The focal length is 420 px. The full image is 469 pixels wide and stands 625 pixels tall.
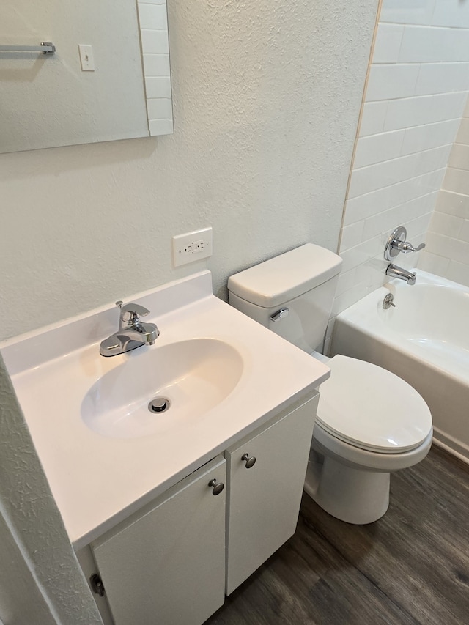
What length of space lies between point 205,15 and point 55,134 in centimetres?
43

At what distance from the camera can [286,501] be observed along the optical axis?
1.20m

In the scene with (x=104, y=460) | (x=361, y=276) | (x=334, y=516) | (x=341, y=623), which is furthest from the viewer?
(x=361, y=276)

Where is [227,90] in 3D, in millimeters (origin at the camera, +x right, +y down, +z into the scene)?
(-17, -548, 1024)

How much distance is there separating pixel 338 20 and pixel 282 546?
166cm

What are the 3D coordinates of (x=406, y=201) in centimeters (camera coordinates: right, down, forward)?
(78, -50, 189)

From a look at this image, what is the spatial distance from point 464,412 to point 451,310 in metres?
0.64

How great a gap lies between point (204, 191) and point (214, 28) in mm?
367

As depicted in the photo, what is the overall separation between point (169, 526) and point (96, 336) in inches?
19.4

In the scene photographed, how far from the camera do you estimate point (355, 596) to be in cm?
130

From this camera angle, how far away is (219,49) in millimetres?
963

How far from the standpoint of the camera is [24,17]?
703 millimetres

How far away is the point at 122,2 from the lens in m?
0.79

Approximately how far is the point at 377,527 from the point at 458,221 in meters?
1.47

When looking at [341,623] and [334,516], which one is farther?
[334,516]

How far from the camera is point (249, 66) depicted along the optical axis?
103 centimetres

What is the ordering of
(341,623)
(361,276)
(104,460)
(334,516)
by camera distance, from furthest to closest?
(361,276) → (334,516) → (341,623) → (104,460)

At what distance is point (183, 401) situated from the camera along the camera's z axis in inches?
42.1

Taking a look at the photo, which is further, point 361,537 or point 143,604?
point 361,537

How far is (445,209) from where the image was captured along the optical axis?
6.83ft

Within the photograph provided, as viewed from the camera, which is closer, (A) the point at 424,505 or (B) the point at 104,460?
(B) the point at 104,460

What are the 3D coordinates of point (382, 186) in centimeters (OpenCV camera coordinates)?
(60, -51, 168)

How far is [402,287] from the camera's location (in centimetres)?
211
